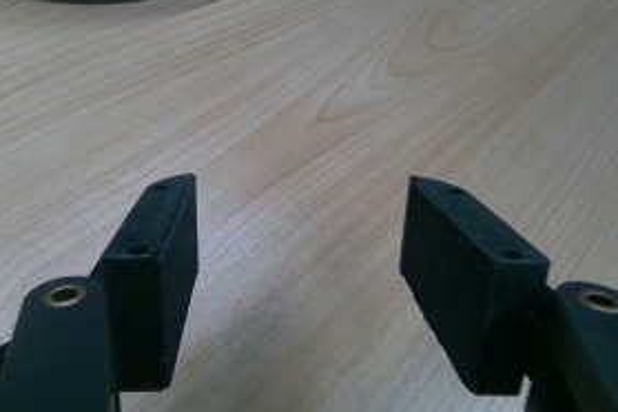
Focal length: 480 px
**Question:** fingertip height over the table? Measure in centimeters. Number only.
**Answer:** 2.8

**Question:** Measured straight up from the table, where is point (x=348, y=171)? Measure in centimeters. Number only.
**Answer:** 0.0

